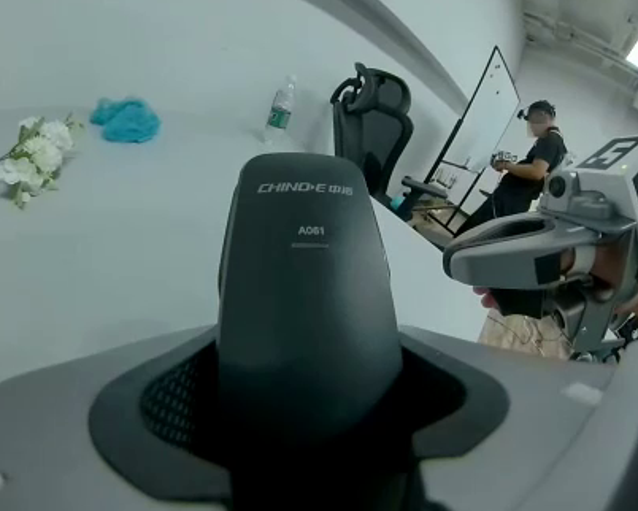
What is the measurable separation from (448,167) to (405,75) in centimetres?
210.5

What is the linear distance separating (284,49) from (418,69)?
1.171 metres

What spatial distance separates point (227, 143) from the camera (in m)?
0.583

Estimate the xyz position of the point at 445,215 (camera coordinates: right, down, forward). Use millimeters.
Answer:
(1650, -489, 2927)

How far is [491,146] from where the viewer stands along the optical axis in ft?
6.504

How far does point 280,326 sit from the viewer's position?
8.1 centimetres

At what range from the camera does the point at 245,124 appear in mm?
777

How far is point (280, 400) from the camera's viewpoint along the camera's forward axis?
74 millimetres

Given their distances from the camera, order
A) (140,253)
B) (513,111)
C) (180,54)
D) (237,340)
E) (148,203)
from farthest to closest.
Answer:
1. (513,111)
2. (180,54)
3. (148,203)
4. (140,253)
5. (237,340)

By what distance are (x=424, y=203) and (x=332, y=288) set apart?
320.2 centimetres

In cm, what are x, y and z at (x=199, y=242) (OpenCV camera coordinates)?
(-16.2, -1.5, 30.1)

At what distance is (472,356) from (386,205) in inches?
57.29

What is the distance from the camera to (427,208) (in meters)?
2.882

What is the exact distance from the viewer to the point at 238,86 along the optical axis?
79.3 centimetres

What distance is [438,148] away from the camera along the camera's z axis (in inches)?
98.74

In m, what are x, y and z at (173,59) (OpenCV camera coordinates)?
(-0.497, -0.661, 0.566)

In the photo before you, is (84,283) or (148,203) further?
(148,203)

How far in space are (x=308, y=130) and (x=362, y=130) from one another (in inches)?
13.00

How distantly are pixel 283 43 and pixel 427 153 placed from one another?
6.916 feet

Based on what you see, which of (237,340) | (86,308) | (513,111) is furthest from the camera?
(513,111)

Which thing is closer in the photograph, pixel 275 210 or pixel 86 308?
pixel 275 210

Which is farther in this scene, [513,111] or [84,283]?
[513,111]

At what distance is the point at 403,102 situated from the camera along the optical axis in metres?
0.895
